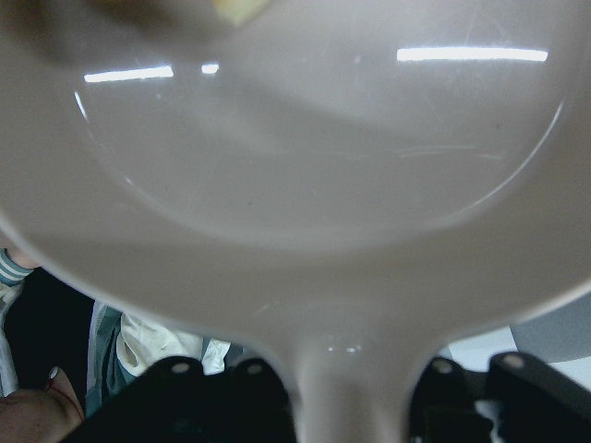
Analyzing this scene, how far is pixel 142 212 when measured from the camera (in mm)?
171

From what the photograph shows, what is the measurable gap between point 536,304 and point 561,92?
10.0 centimetres

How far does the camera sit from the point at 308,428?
9.9 centimetres

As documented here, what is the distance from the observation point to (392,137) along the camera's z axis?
186mm

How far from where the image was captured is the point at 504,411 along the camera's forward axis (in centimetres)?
10.1

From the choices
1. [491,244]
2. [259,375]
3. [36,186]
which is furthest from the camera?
[491,244]

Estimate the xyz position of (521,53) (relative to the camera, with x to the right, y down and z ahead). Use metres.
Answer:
(0.091, -0.070, 0.180)

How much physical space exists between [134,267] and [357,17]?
129mm

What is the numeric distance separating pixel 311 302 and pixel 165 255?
0.06 meters

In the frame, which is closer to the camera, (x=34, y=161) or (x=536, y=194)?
(x=34, y=161)

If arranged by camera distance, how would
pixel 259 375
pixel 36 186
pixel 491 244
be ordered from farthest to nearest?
pixel 491 244, pixel 36 186, pixel 259 375

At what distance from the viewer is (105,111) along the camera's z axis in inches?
7.05

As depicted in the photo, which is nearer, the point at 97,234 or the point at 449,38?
the point at 97,234

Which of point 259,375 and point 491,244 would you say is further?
point 491,244

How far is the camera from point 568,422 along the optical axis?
8.8 centimetres

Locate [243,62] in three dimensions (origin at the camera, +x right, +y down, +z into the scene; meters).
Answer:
(-0.025, -0.067, 0.182)

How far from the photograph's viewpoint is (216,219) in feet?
0.59

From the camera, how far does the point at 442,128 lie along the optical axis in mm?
186

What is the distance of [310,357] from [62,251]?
0.274 feet

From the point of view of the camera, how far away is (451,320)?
0.432ft

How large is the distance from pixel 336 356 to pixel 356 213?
3.05 inches

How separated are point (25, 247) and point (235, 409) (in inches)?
3.16

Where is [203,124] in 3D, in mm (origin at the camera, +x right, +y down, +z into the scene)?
(-43, -41, 185)
